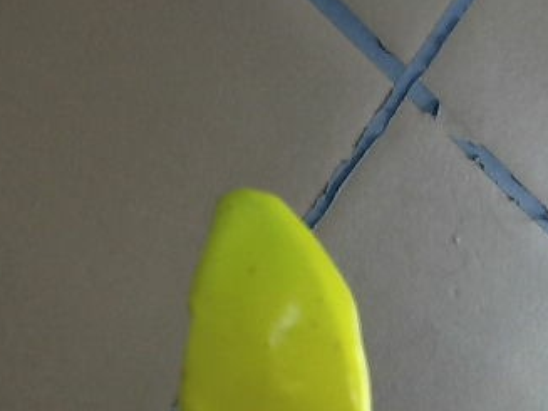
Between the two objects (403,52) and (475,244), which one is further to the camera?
(475,244)

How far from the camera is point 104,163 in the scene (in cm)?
31.3

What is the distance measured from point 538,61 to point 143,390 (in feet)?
0.839

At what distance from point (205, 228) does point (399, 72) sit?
118 millimetres

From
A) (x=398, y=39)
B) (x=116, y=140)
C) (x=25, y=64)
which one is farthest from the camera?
(x=398, y=39)

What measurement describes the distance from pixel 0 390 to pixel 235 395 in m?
0.205

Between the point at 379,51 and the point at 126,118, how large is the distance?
0.123 m

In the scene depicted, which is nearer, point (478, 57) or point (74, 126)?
point (74, 126)

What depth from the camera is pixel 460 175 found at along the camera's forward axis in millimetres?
399

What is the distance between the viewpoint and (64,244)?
31.4 centimetres

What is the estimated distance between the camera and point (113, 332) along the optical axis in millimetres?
334

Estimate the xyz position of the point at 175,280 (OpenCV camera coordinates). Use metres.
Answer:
(-0.043, 0.033, 0.341)

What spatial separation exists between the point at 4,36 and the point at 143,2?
2.18 inches

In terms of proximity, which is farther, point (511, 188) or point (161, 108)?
point (511, 188)

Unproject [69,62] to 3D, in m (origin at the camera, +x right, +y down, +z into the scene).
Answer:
(-0.079, -0.055, 0.297)

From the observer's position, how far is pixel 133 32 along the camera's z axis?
0.305 meters

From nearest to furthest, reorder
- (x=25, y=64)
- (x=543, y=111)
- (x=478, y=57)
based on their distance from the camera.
(x=25, y=64) < (x=478, y=57) < (x=543, y=111)

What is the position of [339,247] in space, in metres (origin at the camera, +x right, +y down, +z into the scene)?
(0.031, 0.020, 0.376)

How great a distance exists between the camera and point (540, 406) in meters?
0.470

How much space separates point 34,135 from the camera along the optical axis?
29.8 centimetres

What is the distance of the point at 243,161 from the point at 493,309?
17.8 cm

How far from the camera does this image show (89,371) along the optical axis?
333mm

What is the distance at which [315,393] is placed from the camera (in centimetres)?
14.1
